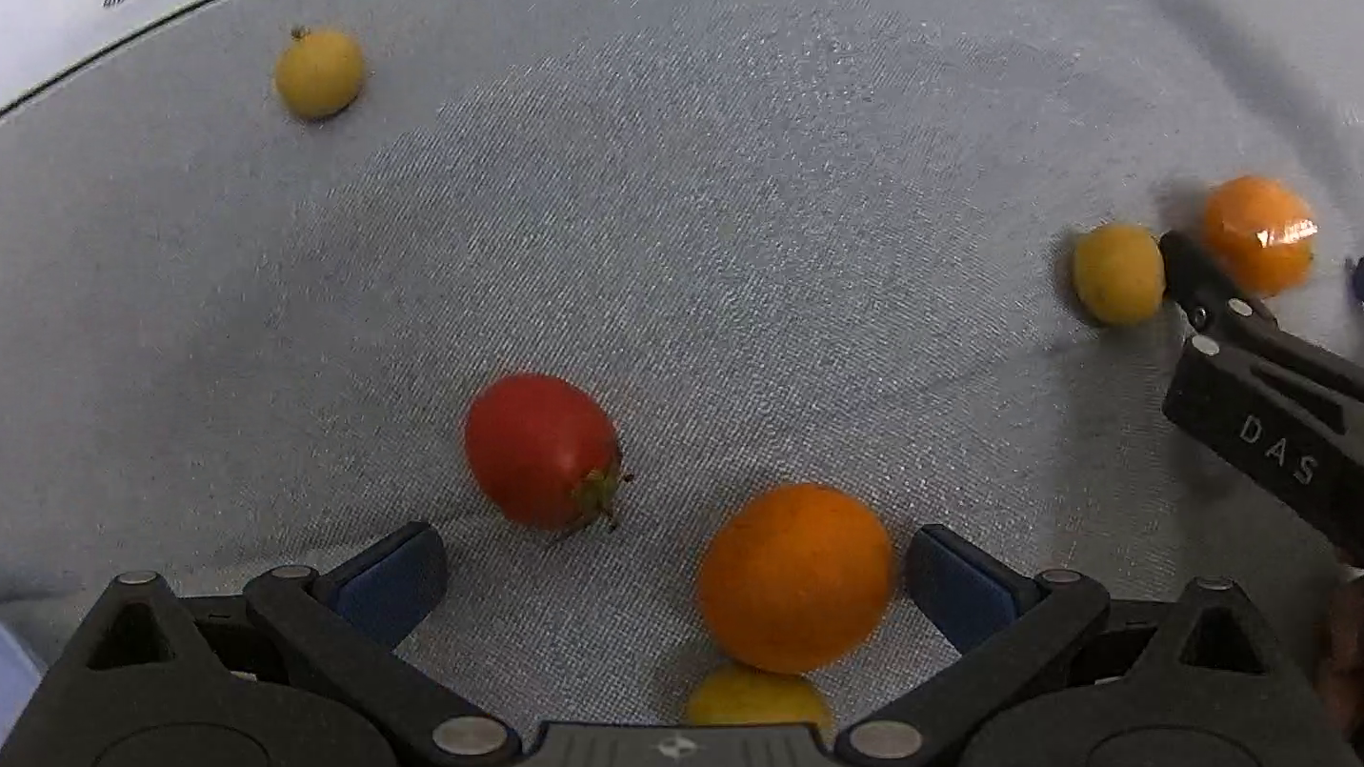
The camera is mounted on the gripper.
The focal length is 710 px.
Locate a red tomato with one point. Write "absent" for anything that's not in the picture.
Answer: x=540, y=451
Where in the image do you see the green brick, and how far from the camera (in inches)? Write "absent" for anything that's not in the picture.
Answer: absent
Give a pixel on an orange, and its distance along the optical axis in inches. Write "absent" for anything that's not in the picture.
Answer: x=795, y=576, 4.6 in
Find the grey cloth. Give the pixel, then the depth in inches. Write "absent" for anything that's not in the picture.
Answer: x=752, y=151, 6.7 in
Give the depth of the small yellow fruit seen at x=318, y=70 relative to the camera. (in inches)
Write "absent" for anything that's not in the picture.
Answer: About 6.4 in.
